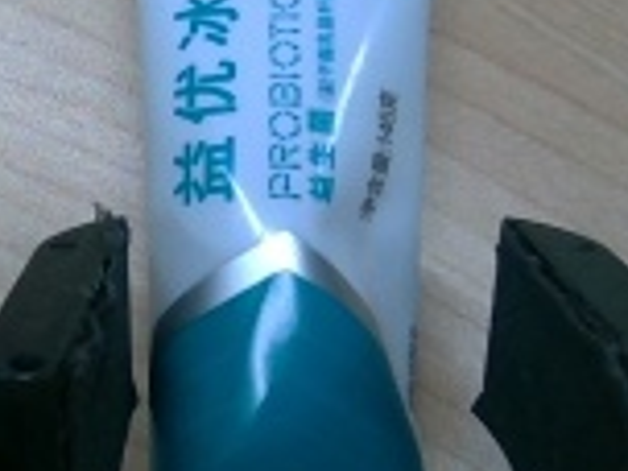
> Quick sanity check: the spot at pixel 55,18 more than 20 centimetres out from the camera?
No.
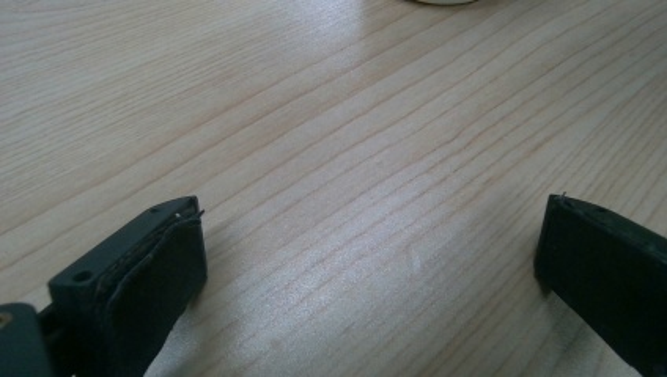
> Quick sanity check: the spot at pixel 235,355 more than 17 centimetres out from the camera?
No.
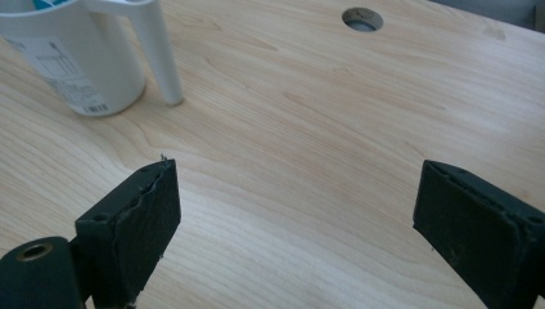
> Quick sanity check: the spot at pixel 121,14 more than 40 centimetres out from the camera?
No.
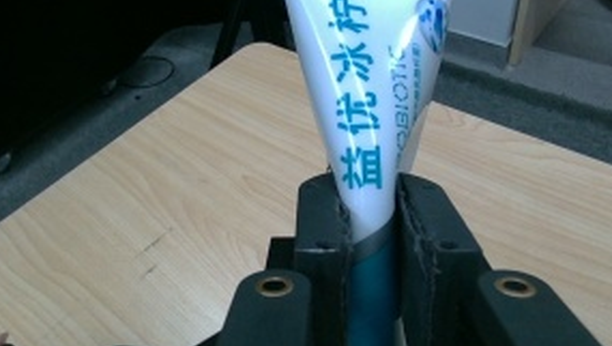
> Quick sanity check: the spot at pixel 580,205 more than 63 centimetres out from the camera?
No.
